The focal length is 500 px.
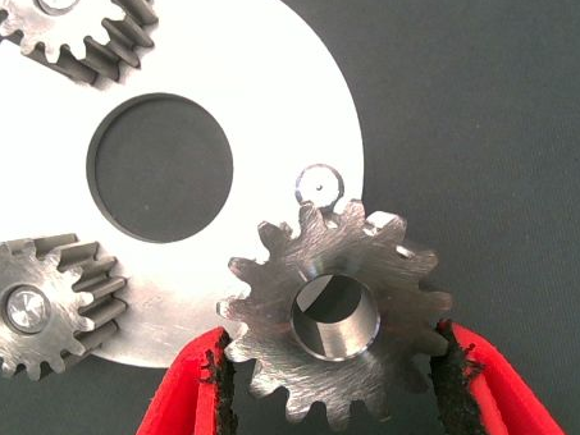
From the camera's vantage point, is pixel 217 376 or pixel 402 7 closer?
pixel 217 376

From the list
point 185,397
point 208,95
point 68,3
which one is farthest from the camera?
point 208,95

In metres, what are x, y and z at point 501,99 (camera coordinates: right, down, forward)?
(0.070, -0.039, 0.164)

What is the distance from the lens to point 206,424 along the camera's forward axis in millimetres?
71

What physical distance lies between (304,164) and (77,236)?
3.14 inches

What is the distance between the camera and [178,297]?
0.540 feet

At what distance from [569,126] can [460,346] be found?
115mm

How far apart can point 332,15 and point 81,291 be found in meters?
0.117

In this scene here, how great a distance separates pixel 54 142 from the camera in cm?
16.4

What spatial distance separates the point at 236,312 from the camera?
0.277 ft

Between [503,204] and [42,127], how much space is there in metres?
0.156

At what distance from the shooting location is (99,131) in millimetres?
166

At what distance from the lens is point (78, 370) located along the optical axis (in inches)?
6.80

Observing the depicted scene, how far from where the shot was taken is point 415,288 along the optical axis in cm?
8.4

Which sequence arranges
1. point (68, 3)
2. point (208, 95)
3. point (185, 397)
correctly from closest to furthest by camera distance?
point (185, 397)
point (68, 3)
point (208, 95)

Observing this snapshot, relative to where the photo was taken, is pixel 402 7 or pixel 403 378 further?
pixel 402 7

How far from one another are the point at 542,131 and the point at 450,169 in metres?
0.033

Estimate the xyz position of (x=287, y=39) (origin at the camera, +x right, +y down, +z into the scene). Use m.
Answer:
(-0.001, -0.058, 0.161)

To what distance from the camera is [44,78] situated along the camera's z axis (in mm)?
163

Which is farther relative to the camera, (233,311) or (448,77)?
(448,77)

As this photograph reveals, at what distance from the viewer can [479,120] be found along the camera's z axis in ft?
0.540

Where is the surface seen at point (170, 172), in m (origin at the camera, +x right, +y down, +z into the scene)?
(-0.040, -0.015, 0.168)
